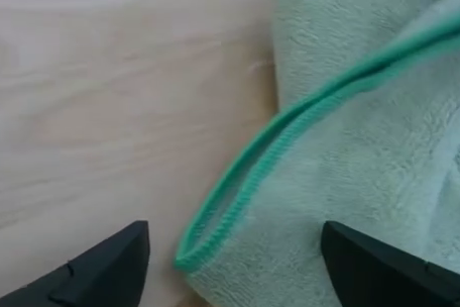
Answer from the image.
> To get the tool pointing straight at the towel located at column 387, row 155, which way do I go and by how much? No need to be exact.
5cm right; 2cm up.
